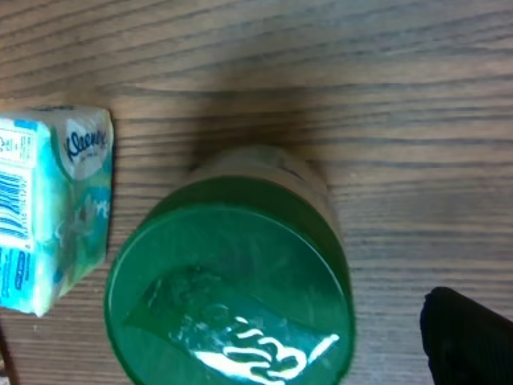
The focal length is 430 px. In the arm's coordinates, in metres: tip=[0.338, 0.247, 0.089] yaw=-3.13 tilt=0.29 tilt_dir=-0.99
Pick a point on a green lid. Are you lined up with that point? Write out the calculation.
Green lid: pixel (228, 285)
Where the gripper would land: (223, 282)
Error right in the picture ≈ 0.001 m
Error up in the picture ≈ 0.000 m
Picture right, in the arm's axes = (cos(yaw), sin(yaw)) = (cos(-3.13), sin(-3.13)) = (-1.000, -0.012)
Picture up, in the arm's axes = (-sin(yaw), cos(yaw)) = (0.012, -1.000)
Move = error right × picture right + error up × picture up = 0.001 × (-1.000, -0.012) + 0.000 × (0.012, -1.000) = (-0.001, 0.000) m
Target = tip + move = (0.338, 0.247) + (-0.001, 0.000) = (0.337, 0.247) m
Distance to move = √((-0.001)² + 0.000²) = 0.001 m
Lined up (within 0.02 m)? 0.001 < 0.02, so yes
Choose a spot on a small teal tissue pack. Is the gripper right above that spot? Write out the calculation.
Small teal tissue pack: pixel (49, 205)
Where the gripper would land: (223, 282)
Error right in the picture ≈ -0.068 m
Error up in the picture ≈ 0.005 m
Picture right, in the arm's axes = (cos(yaw), sin(yaw)) = (cos(-3.13), sin(-3.13)) = (-1.000, -0.012)
Picture up, in the arm's axes = (-sin(yaw), cos(yaw)) = (0.012, -1.000)
Move = error right × picture right + error up × picture up = -0.068 × (-1.000, -0.012) + 0.005 × (0.012, -1.000) = (0.068, -0.004) m
Target = tip + move = (0.338, 0.247) + (0.068, -0.004) = (0.406, 0.243) m
Distance to move = √(0.068² + (-0.004)²) = 0.068 m
Lined up (within 0.02 m)? 0.068 ≥ 0.02, so no
